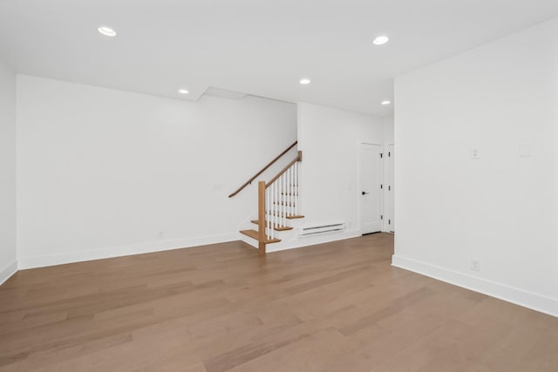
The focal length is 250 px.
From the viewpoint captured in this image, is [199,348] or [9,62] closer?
[199,348]

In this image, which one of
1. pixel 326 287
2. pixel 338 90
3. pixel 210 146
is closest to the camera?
pixel 326 287

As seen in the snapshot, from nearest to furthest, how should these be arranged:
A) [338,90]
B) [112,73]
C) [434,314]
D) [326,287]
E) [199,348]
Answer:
[199,348] → [434,314] → [326,287] → [112,73] → [338,90]

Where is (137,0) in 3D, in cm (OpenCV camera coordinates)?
(-117, -154, 211)

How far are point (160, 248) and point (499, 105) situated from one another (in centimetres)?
529

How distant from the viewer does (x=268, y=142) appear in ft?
18.9

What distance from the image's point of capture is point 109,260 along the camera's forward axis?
4.08 metres

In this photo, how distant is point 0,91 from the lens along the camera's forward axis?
10.4 ft

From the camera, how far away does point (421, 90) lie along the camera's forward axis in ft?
11.2

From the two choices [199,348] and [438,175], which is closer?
[199,348]

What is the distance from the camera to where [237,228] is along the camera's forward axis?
17.7ft

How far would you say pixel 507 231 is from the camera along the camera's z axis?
8.80 ft

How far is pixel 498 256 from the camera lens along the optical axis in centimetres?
276

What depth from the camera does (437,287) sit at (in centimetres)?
301

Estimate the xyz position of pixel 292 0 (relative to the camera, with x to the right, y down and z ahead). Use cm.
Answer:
(11, -154, 211)

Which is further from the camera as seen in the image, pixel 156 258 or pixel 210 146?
pixel 210 146

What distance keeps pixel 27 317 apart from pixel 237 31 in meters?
3.39

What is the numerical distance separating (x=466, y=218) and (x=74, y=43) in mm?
4866

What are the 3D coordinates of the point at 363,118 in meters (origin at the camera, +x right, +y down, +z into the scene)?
(1.94, -1.57, 5.85)

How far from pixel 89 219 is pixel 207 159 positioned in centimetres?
219

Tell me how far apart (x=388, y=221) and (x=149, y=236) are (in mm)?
5282

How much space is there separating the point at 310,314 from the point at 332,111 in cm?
414

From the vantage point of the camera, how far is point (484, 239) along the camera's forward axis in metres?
2.86
